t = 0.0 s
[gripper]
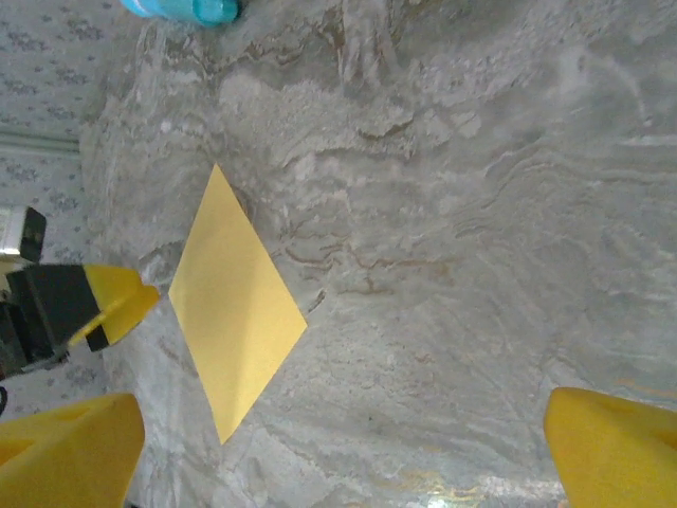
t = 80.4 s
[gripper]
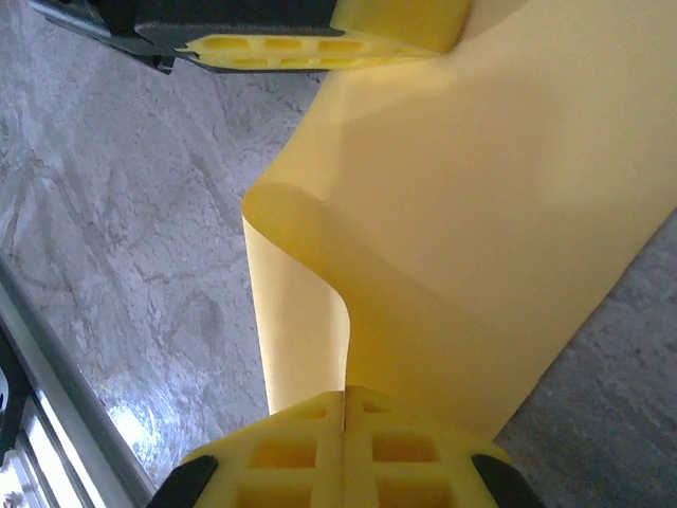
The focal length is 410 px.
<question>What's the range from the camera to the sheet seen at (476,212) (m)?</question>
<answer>From the viewpoint of this photo, the sheet seen at (476,212) is 0.097 m away.</answer>
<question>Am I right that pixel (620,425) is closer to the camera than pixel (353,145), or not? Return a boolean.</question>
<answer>true</answer>
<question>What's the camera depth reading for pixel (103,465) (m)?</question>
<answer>Relative to the camera, pixel (103,465) sits at a depth of 0.207 m.</answer>
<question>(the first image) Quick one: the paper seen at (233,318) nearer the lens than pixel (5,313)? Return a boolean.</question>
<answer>false</answer>
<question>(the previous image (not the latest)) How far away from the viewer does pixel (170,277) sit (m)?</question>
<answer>The photo places pixel (170,277) at a depth of 0.481 m.</answer>
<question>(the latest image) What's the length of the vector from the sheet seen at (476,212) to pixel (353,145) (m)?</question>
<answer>distance from the sheet seen at (476,212) to pixel (353,145) is roughly 0.041 m</answer>
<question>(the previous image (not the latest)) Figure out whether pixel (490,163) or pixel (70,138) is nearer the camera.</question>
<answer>Depth-wise, of pixel (70,138) and pixel (490,163), the nearer is pixel (490,163).</answer>
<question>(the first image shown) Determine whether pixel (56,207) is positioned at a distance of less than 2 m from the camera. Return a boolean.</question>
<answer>true</answer>
